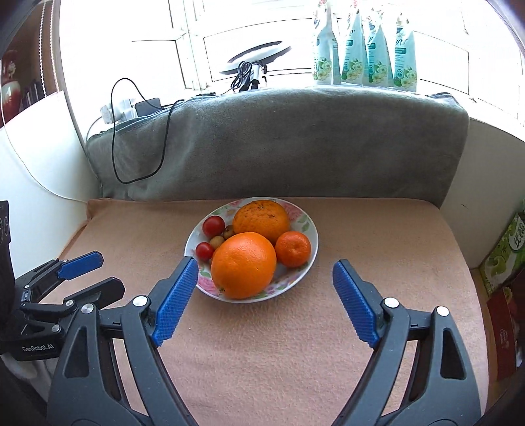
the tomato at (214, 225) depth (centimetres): 28.0
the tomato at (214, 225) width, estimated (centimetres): 3.5
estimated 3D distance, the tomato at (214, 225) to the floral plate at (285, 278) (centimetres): 12.6
